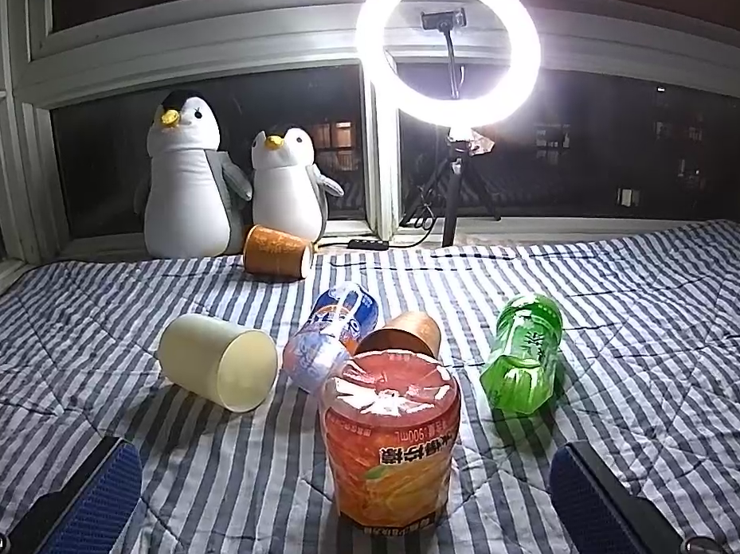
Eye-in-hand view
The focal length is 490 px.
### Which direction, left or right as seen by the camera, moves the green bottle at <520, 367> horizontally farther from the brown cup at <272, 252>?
right

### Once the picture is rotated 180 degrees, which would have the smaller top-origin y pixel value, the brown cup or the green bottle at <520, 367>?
the green bottle

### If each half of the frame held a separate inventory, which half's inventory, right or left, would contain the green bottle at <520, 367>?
right

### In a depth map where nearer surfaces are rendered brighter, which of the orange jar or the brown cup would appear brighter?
the orange jar

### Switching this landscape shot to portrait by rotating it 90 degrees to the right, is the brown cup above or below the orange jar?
above

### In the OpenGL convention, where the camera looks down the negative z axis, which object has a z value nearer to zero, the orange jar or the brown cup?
the orange jar

